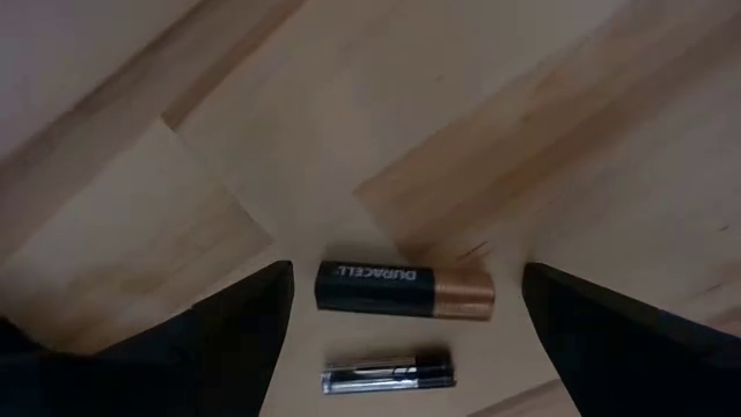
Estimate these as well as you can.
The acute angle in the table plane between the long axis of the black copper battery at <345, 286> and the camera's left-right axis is 4°.
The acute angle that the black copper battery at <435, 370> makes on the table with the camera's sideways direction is 12°.
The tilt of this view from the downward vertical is 23°.
